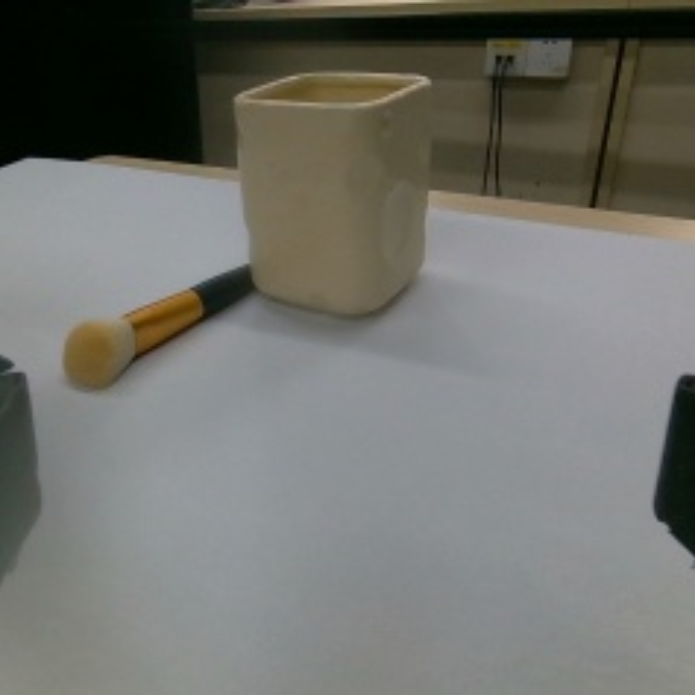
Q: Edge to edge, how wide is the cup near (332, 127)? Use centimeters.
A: about 9.5cm
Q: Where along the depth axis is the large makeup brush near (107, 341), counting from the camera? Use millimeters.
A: about 290mm
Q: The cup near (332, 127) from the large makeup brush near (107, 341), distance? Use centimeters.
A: about 13.9cm
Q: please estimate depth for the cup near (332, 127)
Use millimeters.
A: about 279mm
